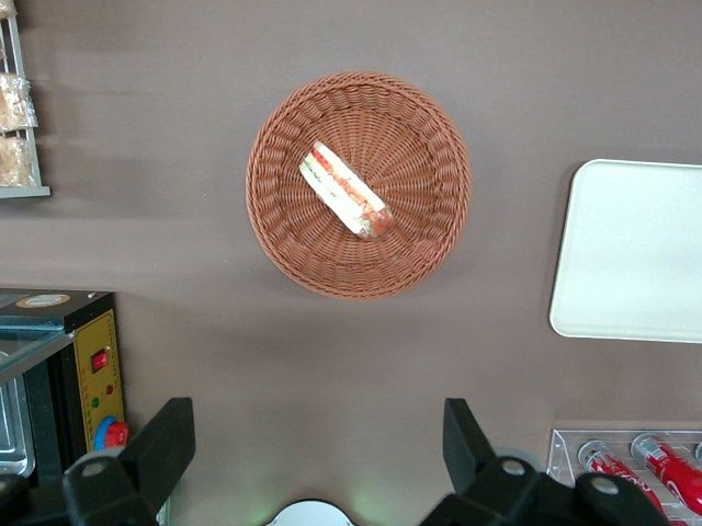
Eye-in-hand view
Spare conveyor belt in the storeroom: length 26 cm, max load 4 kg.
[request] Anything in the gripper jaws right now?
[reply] Nothing, the jaws are open and empty
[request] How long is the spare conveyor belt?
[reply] 26 cm
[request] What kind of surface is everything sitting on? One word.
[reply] Table
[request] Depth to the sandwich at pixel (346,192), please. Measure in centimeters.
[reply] 50.8
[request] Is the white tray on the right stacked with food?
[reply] No, it's empty
